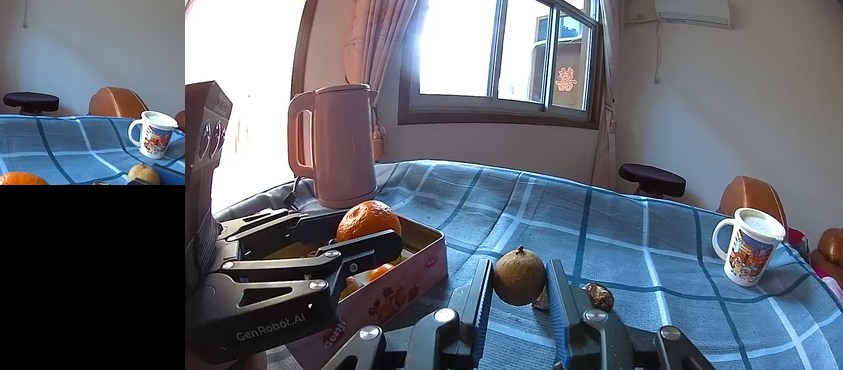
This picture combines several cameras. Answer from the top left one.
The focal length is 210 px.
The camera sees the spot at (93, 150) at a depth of 462 mm.
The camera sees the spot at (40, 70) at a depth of 2525 mm.
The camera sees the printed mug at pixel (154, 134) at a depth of 487 mm.
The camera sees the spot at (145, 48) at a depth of 2624 mm.
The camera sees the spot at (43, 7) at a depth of 2460 mm.
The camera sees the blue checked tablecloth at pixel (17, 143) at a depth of 375 mm.
